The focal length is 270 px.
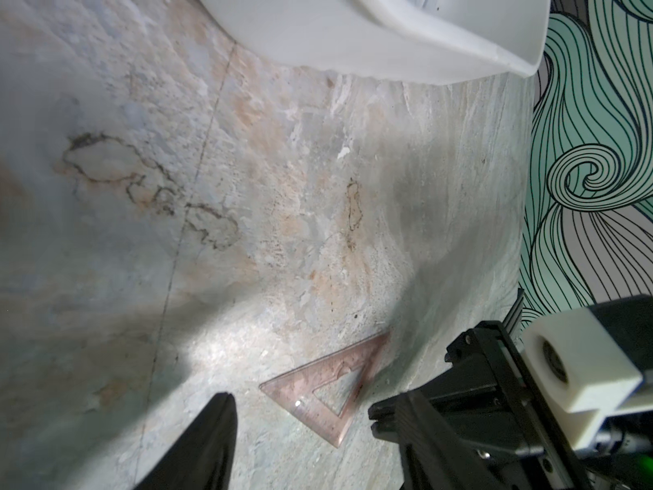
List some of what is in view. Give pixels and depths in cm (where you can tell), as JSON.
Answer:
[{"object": "pinkish triangular set square", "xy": [304, 407], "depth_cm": 15.3}, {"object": "white storage box", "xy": [354, 34]}]

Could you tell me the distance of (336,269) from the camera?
16.1 centimetres

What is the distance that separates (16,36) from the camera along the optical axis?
0.214 ft

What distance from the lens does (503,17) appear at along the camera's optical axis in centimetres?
20.2

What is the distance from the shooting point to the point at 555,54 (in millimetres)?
518

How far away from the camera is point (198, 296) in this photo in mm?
104

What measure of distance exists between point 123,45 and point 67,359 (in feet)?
0.290

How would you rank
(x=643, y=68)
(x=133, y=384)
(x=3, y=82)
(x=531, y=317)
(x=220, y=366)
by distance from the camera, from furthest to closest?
(x=531, y=317) → (x=643, y=68) → (x=220, y=366) → (x=133, y=384) → (x=3, y=82)

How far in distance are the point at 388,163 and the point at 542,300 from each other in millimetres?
634

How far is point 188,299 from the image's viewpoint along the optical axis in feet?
0.331

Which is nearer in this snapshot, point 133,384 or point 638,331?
point 133,384

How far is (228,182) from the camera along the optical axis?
10.8 centimetres

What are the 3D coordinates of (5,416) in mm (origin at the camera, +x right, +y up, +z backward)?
(-86, -43, -69)

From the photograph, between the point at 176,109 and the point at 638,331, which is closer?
the point at 176,109

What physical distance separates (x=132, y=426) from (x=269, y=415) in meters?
0.062

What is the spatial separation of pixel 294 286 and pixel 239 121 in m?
0.074

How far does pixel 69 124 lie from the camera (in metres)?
0.073

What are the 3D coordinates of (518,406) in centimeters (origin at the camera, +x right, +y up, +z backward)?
(11.4, -9.1, -16.7)
